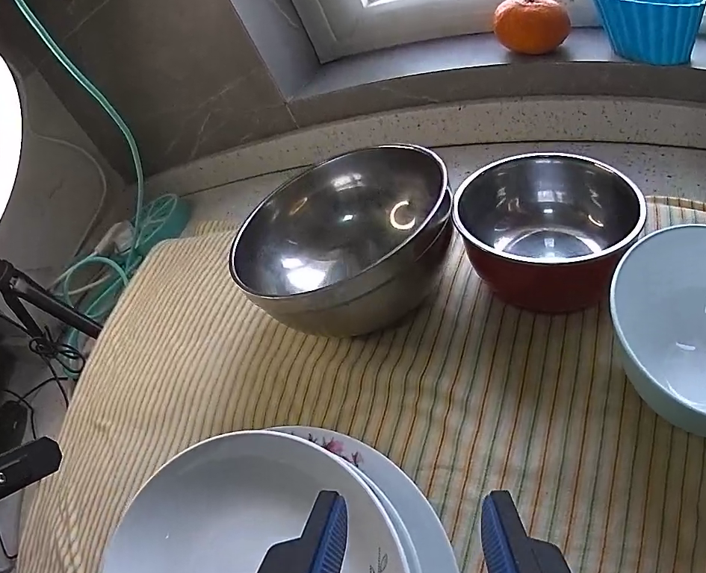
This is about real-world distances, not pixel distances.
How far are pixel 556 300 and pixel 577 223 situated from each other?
0.073m

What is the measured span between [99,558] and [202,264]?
28.5cm

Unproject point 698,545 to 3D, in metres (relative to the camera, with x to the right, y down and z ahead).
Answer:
(0.156, 0.110, 0.140)

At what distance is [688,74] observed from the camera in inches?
12.25

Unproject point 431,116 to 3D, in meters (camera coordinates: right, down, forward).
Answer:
(0.075, -0.178, 0.451)

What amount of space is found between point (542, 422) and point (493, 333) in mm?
62

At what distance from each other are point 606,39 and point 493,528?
1.586 feet

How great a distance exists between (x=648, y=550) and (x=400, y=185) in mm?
259

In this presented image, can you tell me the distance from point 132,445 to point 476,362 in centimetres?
27.3

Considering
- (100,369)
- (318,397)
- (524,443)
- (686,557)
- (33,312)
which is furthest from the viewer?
(33,312)

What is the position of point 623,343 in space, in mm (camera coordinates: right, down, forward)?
(109, 19, 163)

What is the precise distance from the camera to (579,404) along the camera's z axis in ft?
0.689

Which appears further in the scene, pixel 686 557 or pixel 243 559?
pixel 243 559

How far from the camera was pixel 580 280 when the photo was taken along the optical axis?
210 millimetres

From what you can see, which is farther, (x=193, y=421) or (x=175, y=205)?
(x=175, y=205)

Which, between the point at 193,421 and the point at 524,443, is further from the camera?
the point at 193,421

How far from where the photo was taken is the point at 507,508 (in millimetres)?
97

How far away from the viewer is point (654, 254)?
19.1 centimetres

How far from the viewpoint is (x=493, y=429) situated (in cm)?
21.6

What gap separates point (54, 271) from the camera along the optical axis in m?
0.585

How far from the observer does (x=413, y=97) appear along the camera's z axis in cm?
45.5

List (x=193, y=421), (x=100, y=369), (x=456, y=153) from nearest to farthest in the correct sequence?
(x=193, y=421) → (x=100, y=369) → (x=456, y=153)

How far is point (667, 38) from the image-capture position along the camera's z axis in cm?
29.2
